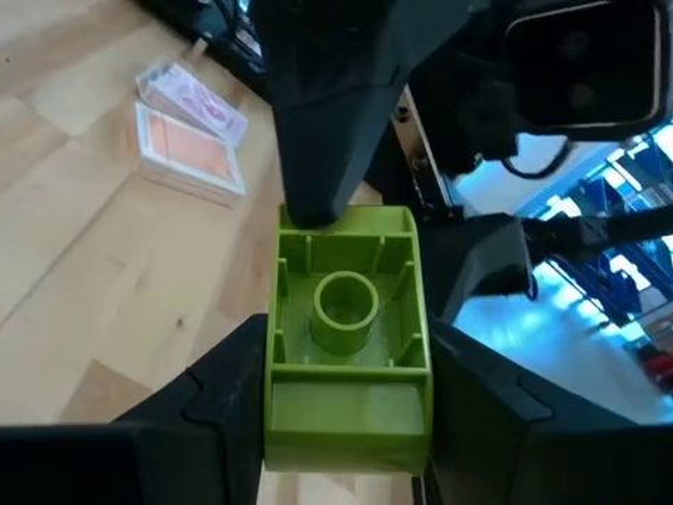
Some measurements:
1. Could you work out the distance between the green block seen at column 348, row 330 and the card box seen at column 194, row 133 (centimeters)? Format: JSON
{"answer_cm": 33.1}
2. Depth to the green block seen at column 348, row 330, please. Report lengths in centimeters. Format: JSON
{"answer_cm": 9.2}
3. Guess how far point column 589, row 313 is from the lens. Report lengths in centimeters. Format: JSON
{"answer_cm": 470.8}
4. how much deeper in the frame is the card box seen at column 194, row 133 than point column 445, row 56
Report lengths in centimeters. Format: JSON
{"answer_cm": 21.7}
5. Is point column 279, row 244 less than 5.1 centimetres from the camera? Format: JSON
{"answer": false}
6. Distance of point column 290, row 303 from the lens (centimeters)? Format: JSON
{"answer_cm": 10.5}
